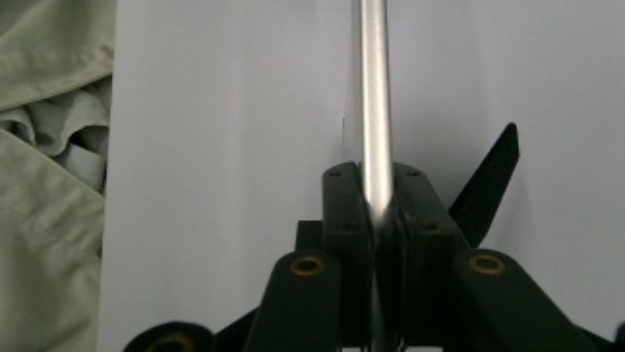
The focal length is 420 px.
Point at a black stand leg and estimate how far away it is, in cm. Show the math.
Position in the image: (486, 184)
Opposite edges: (473, 175), (504, 190)
Apparent size = sqrt((504 - 473)**2 + (190 - 175)**2) = 34 px
Actual size ~ 2.0 cm
Depth = focal length * actual size / apparent size = 420 * 2.0 / 34 = 24.7 cm
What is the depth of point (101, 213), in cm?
31.4
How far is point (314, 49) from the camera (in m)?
0.276
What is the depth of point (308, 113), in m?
0.269
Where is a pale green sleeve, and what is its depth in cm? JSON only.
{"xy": [2, 176], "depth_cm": 28.0}
